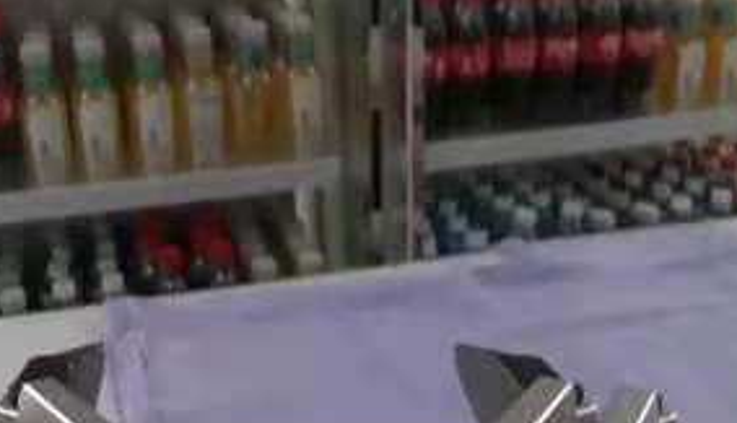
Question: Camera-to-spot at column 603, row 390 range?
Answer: 22 in

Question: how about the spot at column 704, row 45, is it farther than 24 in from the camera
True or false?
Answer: True

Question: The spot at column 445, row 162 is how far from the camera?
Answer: 50 in

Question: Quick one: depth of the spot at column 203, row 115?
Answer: 45 in

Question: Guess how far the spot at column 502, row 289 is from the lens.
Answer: 27 in

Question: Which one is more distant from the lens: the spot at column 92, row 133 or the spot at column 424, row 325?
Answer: The spot at column 92, row 133

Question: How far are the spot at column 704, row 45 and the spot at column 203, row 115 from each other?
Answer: 31 in

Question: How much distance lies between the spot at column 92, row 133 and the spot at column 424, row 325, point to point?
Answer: 25 in

